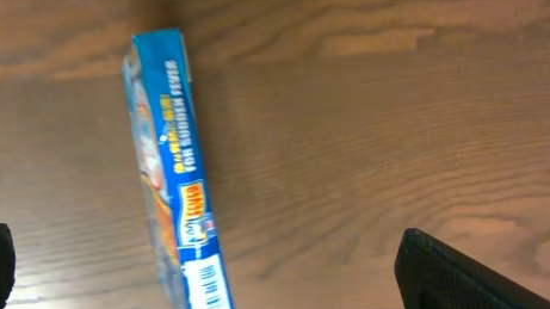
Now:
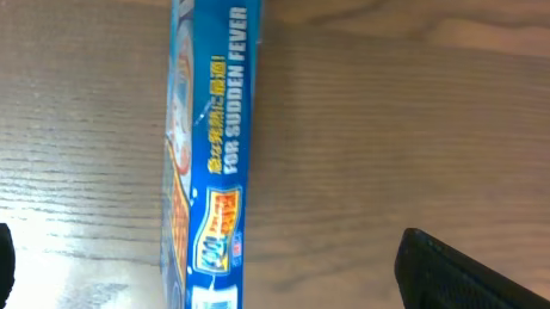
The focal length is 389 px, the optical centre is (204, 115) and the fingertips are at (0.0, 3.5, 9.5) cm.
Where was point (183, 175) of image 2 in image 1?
[160, 189]
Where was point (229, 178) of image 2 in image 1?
[192, 174]
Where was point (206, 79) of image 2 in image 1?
[160, 111]
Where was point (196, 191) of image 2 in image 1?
[171, 193]
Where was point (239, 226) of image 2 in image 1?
[207, 208]
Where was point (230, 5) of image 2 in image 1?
[164, 60]
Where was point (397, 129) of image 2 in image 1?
[317, 125]
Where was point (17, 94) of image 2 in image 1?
[13, 169]
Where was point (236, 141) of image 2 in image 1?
[190, 148]
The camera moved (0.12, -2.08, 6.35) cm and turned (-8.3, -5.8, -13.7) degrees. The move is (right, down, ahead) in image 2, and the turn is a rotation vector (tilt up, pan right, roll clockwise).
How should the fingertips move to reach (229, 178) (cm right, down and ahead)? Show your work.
Same point in image 1: (192, 174)
Lens distortion: small
With the camera's turn undone = (192, 174) rotated by (8.3, 5.8, 13.7) degrees = (224, 118)
Disparity in y = 118 - 178 = -60 px
Pixels from centre = 118 - 115 = 3 px
Depth = (focal length * move down - pixels from centre * move ahead) / disparity = (389 * (-2.08) - 3 * 6.35) / (-60) = (-809.12 - 19.05) / (-60) = -828.17 / (-60) = 13.8 cm
Right of the camera = (x - centre x) * depth / focal length = (229 - 204) * 13.8 / 389 = 0.9 cm
Down from the camera = (y - centre y) * depth / focal length = (178 - 115) * 13.8 / 389 = 2.2 cm
From the fingertips = (right, down, depth) - fingertips = (0.9, 2.2, 13.8) - (0.0, 3.5, 9.5) = (0.9, -1.3, 4.3) cm
Between the fingers? no
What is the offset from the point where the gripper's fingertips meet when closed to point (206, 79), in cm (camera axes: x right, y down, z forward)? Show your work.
Same point in image 1: (160, 111)
Lens distortion: small
With the camera's turn undone = (160, 111) rotated by (8.3, 5.8, 13.7) degrees = (208, 49)
Disparity in y = 49 - 79 = -30 px
Pixels from centre = 49 - 115 = -66 px
Depth = (focal length * move down - pixels from centre * move ahead) / disparity = (389 * (-2.08) - (-66) * 6.35) / (-30) = (-809.12 - (-419.1)) / (-30) = -390.02 / (-30) = 13.0 cm
Right of the camera = (x - centre x) * depth / focal length = (206 - 204) * 13.0 / 389 = 0.1 cm
Down from the camera = (y - centre y) * depth / focal length = (79 - 115) * 13.0 / 389 = -1.2 cm
From the fingertips = (right, down, depth) - fingertips = (0.1, -1.2, 13.0) - (0.0, 3.5, 9.5) = (0.1, -4.7, 3.5) cm
Between the fingers? no
